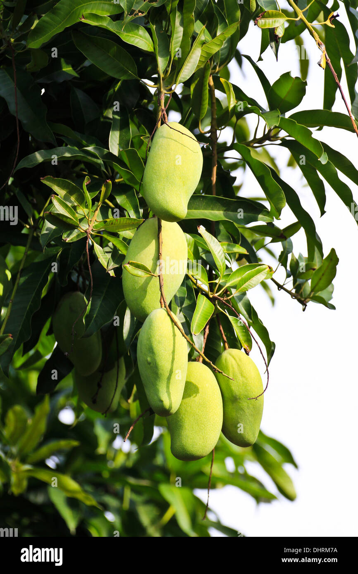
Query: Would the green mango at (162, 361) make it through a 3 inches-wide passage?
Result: yes
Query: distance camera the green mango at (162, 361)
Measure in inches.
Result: 36.8 inches
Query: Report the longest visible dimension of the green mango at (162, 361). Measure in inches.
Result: 4.7 inches
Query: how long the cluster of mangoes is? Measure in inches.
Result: 15.3 inches
